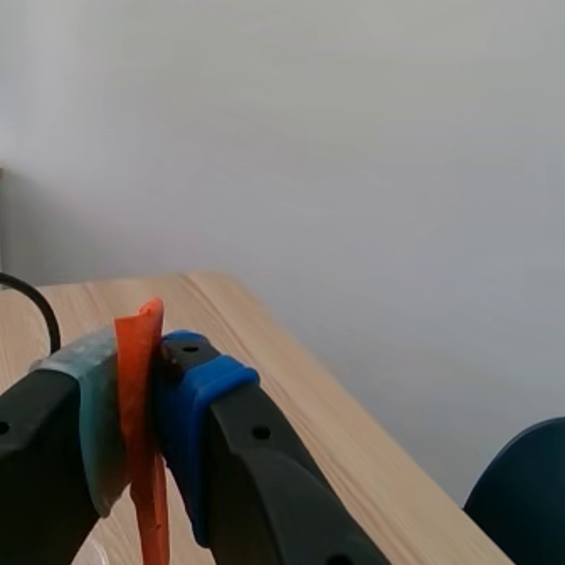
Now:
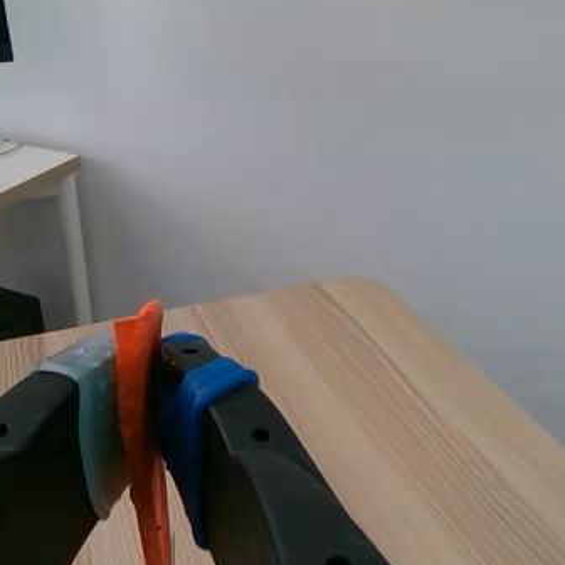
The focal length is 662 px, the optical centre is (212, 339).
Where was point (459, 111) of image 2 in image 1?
[304, 152]
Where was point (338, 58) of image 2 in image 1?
[215, 103]
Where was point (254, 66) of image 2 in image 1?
[150, 104]
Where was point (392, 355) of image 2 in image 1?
[232, 325]
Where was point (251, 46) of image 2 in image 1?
[148, 88]
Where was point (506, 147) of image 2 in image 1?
[338, 181]
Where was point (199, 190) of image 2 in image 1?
[102, 203]
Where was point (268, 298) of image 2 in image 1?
[144, 282]
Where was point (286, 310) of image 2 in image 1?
[157, 291]
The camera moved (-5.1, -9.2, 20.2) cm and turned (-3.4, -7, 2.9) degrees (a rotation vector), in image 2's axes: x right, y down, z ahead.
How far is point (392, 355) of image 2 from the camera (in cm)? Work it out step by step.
Match in image 1: (232, 325)
Lens distortion: small
Without the rotation = (232, 325) rotated by (3.4, 7, -2.9) degrees = (312, 282)
Shift in x = 312 - 392 = -80 px
Pixels from centre = 312 - 212 = 100 px
Depth = (focal length * move right - pixels from centre * move ahead) / shift = (662 * (-5.1) - 100 * 20.2) / (-80) = (-3376.2 - 2020) / (-80) = -5396.2 / (-80) = 67.5 cm
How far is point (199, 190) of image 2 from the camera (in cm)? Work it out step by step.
Match in image 1: (102, 203)
Lens distortion: small
Without the rotation = (102, 203) rotated by (3.4, 7, -2.9) degrees = (175, 167)
Shift in x = 175 - 199 = -24 px
Pixels from centre = 175 - 212 = -37 px
Depth = (focal length * move right - pixels from centre * move ahead) / shift = (662 * (-5.1) - (-37) * 20.2) / (-24) = (-3376.2 - (-747.4)) / (-24) = -2628.8 / (-24) = 109.5 cm
